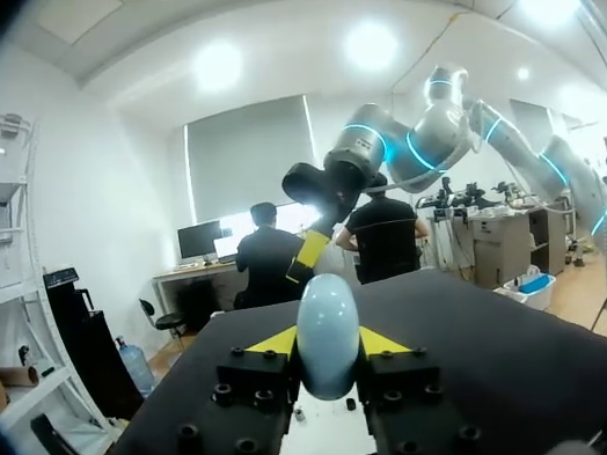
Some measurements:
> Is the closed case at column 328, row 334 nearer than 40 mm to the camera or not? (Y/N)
N
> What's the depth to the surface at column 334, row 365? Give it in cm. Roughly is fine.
It's roughly 8 cm from the lens.
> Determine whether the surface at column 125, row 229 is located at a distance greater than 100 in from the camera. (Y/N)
N
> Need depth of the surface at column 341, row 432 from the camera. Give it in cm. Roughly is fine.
About 18 cm from the camera.
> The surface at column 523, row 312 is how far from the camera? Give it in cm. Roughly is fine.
Looks like 27 cm.
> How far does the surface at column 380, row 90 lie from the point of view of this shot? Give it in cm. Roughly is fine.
Somewhere near 268 cm.
